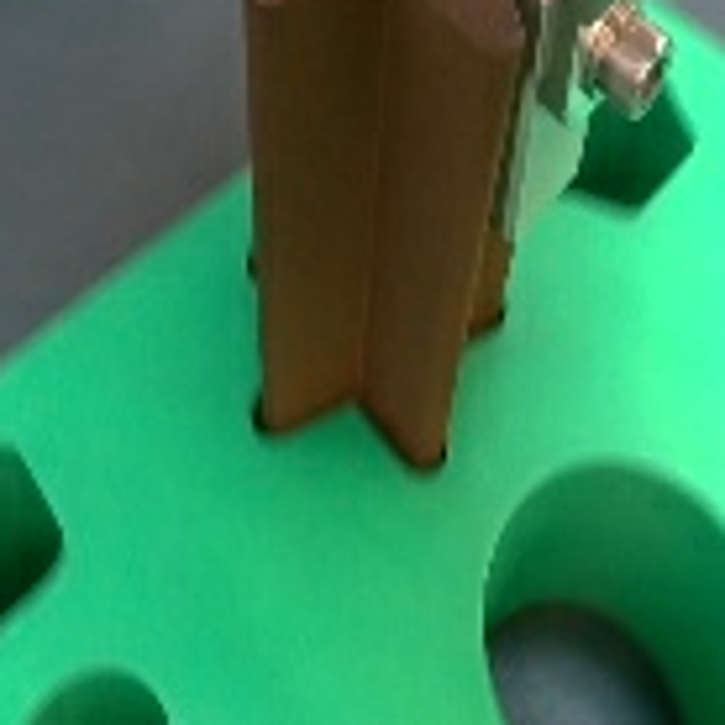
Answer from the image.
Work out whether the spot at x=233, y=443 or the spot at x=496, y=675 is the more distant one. spot at x=496, y=675
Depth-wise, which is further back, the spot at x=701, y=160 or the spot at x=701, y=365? spot at x=701, y=160
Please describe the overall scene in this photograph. A brown piece with ridged sides stands in a fitted opening in a green board. The board has several other holes of differing shapes, and a metal screw on a bracket is visible near the upper right. A plain grey surface lies beyond the board.
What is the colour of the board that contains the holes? Bright green
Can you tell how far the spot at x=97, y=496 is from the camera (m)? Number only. 0.15
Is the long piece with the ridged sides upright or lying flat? Upright
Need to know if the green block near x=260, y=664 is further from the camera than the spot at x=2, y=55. No.
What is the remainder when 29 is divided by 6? The remainder is 5.
